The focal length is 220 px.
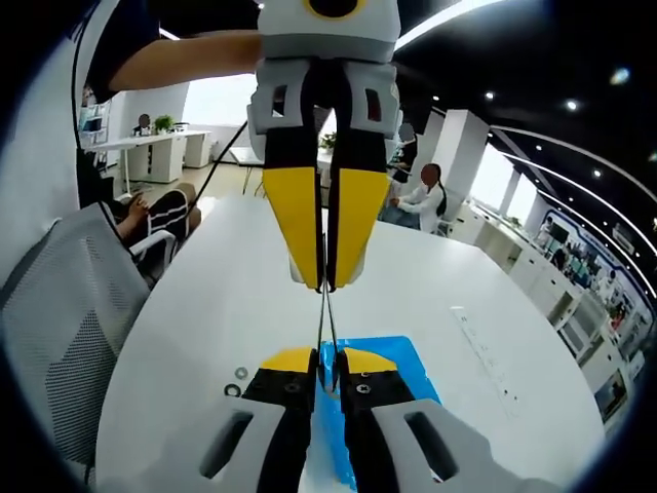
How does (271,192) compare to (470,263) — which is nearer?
(271,192)

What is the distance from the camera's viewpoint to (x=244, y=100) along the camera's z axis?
3.338 m

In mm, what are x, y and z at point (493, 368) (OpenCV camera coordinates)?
(315, 225, 284)

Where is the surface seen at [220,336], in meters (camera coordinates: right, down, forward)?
(-0.141, 0.109, 0.239)

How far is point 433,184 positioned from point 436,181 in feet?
0.161

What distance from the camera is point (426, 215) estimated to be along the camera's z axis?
2101 mm

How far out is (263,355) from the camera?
0.237m

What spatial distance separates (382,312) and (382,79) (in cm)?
34.9

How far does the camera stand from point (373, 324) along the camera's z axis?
33.8cm

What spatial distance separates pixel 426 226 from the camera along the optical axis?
212.5cm

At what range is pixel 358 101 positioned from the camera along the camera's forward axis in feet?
0.291

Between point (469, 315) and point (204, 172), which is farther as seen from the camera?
point (204, 172)

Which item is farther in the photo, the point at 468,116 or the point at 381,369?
the point at 468,116

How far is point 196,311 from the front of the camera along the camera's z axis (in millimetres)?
256

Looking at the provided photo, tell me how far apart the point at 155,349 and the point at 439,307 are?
51.3 cm

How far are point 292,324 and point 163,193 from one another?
3033 millimetres

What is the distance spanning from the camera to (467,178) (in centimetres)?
357.6
